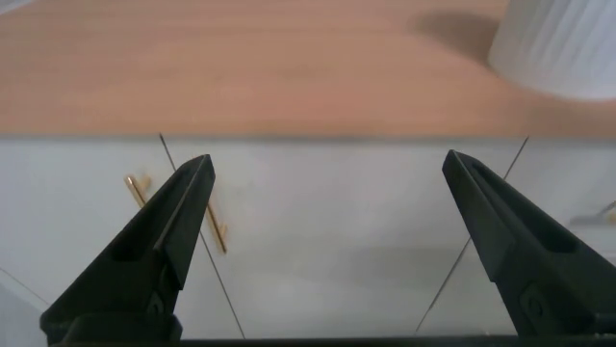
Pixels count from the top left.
### depth from camera for the spot at (206,233)
(in inches) Format: JSON
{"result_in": 18.5}

### Which is at less depth: the spot at (300,150) or the spot at (416,304)? Format: JSON
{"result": "spot at (300,150)"}

### How much distance lies between the spot at (387,122) and the spot at (232,154), point to point? (in inches) Format: JSON
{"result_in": 6.7}

### Which has the larger depth value, the spot at (413,292) or the spot at (232,154)? Format: JSON
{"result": "spot at (413,292)"}

### From where this photo was taken, how far away is the spot at (387,122)? (in inches) Format: JSON
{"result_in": 12.6}

### Please report the distance between the lens and the spot at (407,313). (in inches) Format: JSON
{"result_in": 27.5}

### How far apart, point to point, are the spot at (206,233) and the spot at (300,150)? (in inches) Format: JSON
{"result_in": 8.8}

